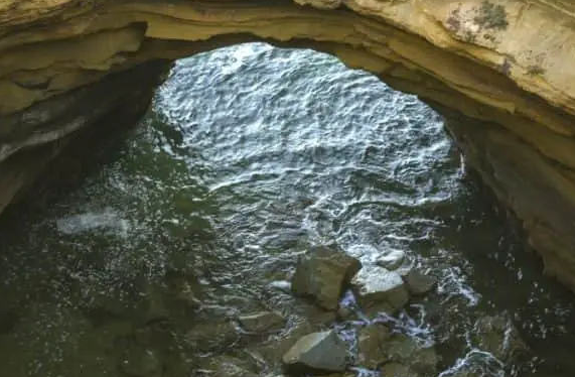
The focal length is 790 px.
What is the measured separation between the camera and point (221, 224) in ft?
69.0

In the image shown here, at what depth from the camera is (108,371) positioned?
17.5 m

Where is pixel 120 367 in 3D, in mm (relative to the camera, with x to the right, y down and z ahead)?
(-3676, 3908, 17579)

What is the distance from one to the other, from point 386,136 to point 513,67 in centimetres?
926

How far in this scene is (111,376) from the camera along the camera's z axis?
57.0ft

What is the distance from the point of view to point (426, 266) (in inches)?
784

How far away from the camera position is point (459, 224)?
69.6 feet

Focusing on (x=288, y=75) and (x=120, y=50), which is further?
(x=288, y=75)

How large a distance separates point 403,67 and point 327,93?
764 cm

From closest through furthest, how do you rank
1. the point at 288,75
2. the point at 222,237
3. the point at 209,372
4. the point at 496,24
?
the point at 496,24, the point at 209,372, the point at 222,237, the point at 288,75

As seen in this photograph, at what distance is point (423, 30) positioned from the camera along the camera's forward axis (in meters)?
15.7

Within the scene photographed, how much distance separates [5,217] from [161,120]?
6.01m

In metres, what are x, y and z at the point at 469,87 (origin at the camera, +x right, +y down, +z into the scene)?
(3.77, -2.11, 16.47)

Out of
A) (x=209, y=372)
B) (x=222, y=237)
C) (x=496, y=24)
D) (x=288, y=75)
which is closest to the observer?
(x=496, y=24)

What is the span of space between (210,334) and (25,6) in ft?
27.0

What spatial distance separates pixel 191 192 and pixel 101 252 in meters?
3.11

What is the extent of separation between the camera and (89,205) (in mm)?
21599

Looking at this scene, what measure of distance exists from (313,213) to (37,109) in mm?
7606

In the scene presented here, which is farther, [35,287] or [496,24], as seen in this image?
[35,287]

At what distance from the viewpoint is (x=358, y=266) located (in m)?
19.5

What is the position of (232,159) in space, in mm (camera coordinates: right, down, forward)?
(-1618, -842, 23017)

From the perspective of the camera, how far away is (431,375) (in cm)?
1757
